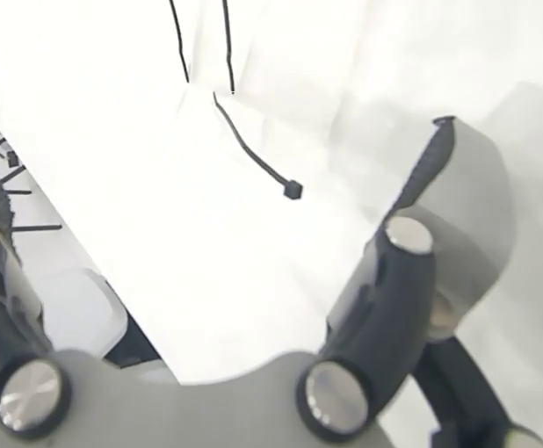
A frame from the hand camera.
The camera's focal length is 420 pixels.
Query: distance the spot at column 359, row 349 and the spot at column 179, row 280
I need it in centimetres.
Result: 21.2 cm
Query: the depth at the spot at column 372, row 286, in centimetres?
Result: That's 7.8 cm.
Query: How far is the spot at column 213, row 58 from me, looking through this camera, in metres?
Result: About 0.186 m.
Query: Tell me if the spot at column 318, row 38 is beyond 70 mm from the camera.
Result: yes
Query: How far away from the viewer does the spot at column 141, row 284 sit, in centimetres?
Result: The depth is 30.9 cm.
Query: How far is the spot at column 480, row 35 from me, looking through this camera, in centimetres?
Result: Looks like 12.1 cm.
